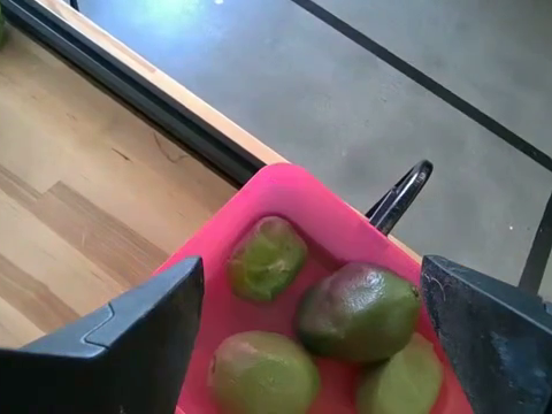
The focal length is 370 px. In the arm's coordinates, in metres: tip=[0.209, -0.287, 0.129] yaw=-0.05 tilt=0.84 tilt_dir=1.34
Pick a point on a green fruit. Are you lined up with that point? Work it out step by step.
Green fruit: at (262, 378)
Going straight down, the gripper lands at: (267, 325)
Error right in the image: about -0.003 m
Error up in the image: about -0.025 m
Image right, in the arm's axes = (cos(yaw), sin(yaw)) = (cos(-0.05), sin(-0.05)) = (0.999, -0.050)
Image up, in the arm's axes = (-sin(yaw), cos(yaw)) = (0.050, 0.999)
Move = error right * image right + error up * image up = -0.003 * (0.999, -0.050) + (-0.025) * (0.050, 0.999) = (-0.004, -0.025) m
Goal = tip + move = (0.209, -0.287) + (-0.004, -0.025) = (0.205, -0.312) m
Distance to move = sqrt((-0.004)^2 + (-0.025)^2) = 0.025 m
Lined up (within 0.02 m)? 0.025 >= 0.02, so no
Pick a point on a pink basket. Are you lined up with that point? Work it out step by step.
Pink basket: at (283, 193)
Going straight down, the gripper lands at: (267, 325)
Error right in the image: about 0.004 m
Error up in the image: about 0.068 m
Image right, in the arm's axes = (cos(yaw), sin(yaw)) = (cos(-0.05), sin(-0.05)) = (0.999, -0.050)
Image up, in the arm's axes = (-sin(yaw), cos(yaw)) = (0.050, 0.999)
Move = error right * image right + error up * image up = 0.004 * (0.999, -0.050) + 0.068 * (0.050, 0.999) = (0.007, 0.068) m
Goal = tip + move = (0.209, -0.287) + (0.007, 0.068) = (0.216, -0.219) m
Distance to move = sqrt(0.007^2 + 0.068^2) = 0.068 m
Lined up (within 0.02 m)? 0.068 >= 0.02, so no
